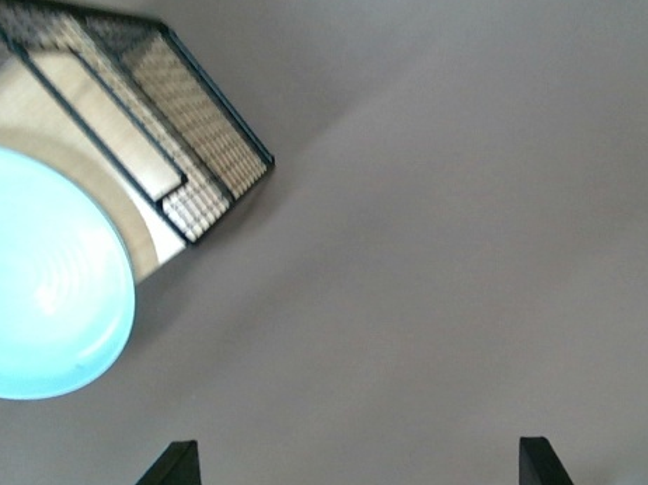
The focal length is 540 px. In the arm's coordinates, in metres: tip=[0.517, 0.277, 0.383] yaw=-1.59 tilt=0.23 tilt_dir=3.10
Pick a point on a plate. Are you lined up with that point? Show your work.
Plate: pixel (38, 278)
Going straight down, the gripper lands at: (382, 177)
Offset right in the picture ≈ -0.239 m
Offset up in the picture ≈ -0.032 m
Picture right, in the arm's axes = (cos(yaw), sin(yaw)) = (cos(-1.59), sin(-1.59)) = (-0.019, -1.000)
Picture up, in the arm's axes = (-sin(yaw), cos(yaw)) = (1.000, -0.019)
Move = offset right * picture right + offset up * picture up = -0.239 * (-0.019, -1.000) + (-0.032) * (1.000, -0.019) = (-0.027, 0.240) m
Target = tip + move = (0.517, 0.277) + (-0.027, 0.240) = (0.490, 0.517) m
Distance to move = sqrt((-0.027)^2 + 0.240^2) = 0.242 m
Lined up (within 0.02 m)? 0.242 >= 0.02, so no
